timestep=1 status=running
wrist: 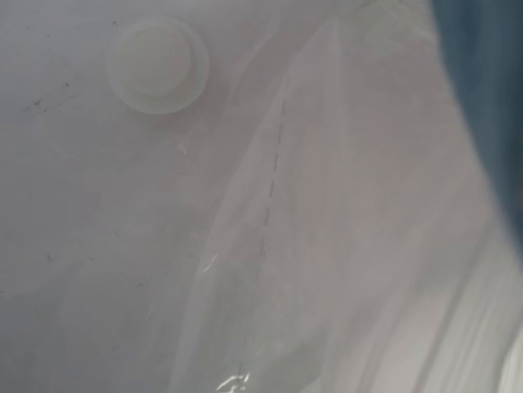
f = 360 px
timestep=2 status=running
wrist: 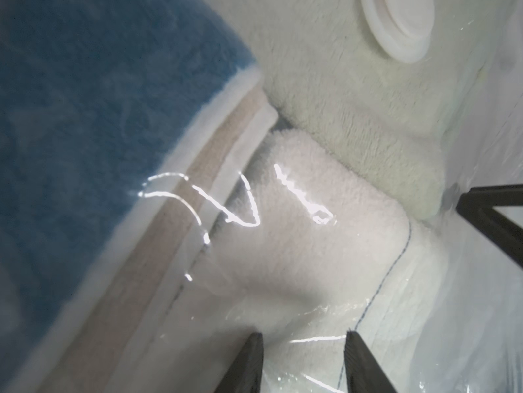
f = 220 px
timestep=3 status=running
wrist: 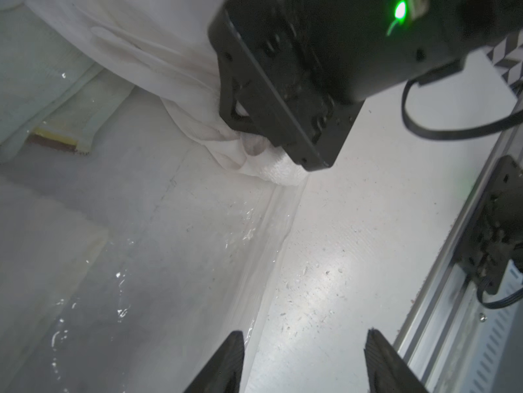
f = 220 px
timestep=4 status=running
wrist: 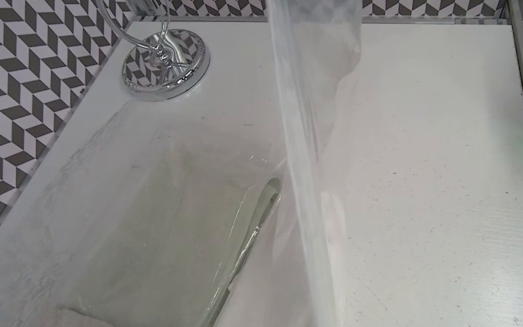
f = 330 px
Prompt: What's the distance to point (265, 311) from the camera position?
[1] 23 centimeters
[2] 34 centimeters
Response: 2

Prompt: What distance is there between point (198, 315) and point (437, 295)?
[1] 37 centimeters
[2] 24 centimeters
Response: 2

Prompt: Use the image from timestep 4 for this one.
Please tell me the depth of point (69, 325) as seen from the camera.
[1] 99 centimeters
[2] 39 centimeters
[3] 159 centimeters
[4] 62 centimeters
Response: 2

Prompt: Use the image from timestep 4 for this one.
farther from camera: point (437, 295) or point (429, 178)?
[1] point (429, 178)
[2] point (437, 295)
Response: 1

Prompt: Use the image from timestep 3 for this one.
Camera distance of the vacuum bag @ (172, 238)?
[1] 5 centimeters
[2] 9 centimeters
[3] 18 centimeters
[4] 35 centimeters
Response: 3

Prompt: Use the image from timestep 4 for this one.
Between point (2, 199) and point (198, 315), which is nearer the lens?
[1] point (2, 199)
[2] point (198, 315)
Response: 2

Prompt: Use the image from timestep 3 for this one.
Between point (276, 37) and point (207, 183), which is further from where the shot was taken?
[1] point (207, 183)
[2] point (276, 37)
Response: 1

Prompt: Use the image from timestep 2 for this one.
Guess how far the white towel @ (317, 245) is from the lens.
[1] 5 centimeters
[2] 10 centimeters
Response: 2

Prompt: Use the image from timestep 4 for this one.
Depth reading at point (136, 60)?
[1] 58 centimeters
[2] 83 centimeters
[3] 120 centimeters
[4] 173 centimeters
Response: 1

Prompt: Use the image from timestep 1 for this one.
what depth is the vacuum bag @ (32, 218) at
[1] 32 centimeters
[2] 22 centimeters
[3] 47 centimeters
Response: 2

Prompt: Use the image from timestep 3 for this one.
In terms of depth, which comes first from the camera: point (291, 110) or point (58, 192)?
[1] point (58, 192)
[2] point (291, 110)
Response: 2

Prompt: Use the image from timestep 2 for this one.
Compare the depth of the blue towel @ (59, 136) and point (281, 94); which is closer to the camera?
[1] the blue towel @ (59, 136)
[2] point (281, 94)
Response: 1

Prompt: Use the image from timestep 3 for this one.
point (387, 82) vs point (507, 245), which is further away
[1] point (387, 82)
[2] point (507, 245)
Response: 2

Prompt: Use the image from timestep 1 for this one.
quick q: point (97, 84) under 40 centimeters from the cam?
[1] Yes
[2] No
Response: 1

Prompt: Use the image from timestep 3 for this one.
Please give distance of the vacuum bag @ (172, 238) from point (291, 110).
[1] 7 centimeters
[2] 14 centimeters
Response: 2

